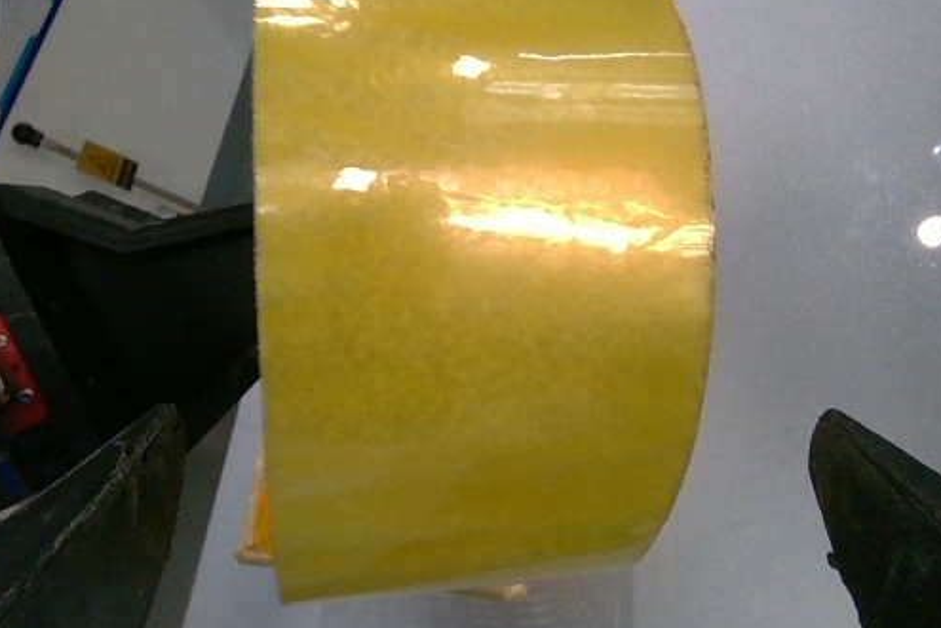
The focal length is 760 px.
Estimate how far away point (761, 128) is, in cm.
42.5
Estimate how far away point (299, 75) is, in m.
0.078
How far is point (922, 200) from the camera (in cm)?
33.8
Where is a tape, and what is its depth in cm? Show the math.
Pixel: (483, 164)
Endpoints: (259, 249), (711, 242)
Size in pixels = sqrt((711 - 259)^2 + (249 - 242)^2) = 452 px
True size ≈ 4.7 cm
Distance from the camera = focal length * true size / size in pixels = 760 * 4.7 / 452 = 7.9 cm
